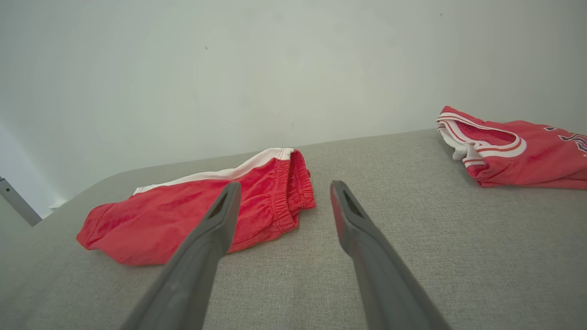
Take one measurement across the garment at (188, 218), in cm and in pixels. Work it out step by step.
Physical size ≈ 31.3 cm
Opposite edges: (87, 249), (310, 182)
Size in the image = √((310 − 87)² + (249 − 182)²) = 233 px
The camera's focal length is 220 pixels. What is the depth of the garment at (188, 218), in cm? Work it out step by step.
Distance from the camera = focal length × physical size / size in the image = 220 × 31.3 / 233 = 29.6 cm
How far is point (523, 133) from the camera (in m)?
0.300
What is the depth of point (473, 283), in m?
0.182
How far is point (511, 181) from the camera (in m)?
0.246
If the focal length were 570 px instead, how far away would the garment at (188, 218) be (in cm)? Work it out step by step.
Distance from the camera = focal length × physical size / size in the image = 570 × 31.3 / 233 = 76.6 cm
